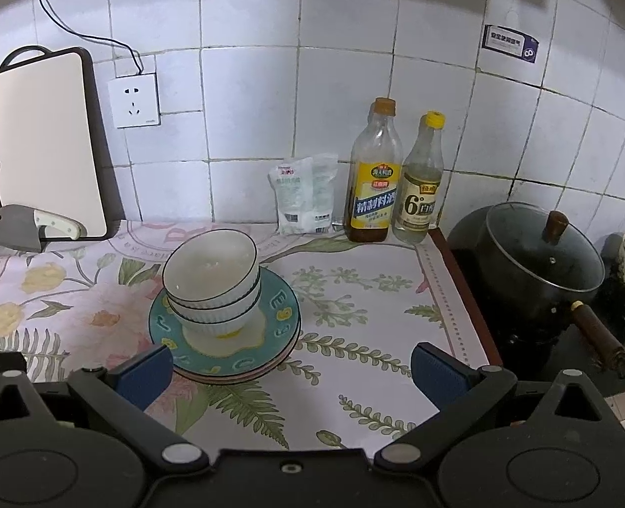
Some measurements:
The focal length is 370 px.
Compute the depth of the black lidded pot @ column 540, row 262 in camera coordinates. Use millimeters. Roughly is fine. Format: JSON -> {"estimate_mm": 525}
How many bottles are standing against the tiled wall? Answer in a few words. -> Two bottles
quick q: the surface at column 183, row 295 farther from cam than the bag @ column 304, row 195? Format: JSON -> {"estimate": false}
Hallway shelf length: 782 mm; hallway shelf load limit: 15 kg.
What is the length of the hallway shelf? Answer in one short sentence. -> The hallway shelf is 782 mm long.
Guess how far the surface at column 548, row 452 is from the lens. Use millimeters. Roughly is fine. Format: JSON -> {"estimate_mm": 49}
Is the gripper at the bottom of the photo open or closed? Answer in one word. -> Open
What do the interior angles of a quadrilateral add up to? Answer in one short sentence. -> They add up to 360 degrees.
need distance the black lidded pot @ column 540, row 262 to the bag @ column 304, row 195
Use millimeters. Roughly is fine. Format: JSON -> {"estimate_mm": 427}
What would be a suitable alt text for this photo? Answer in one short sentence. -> A robot gripper faces stacked bowls and plates on a floral-covered kitchen counter.
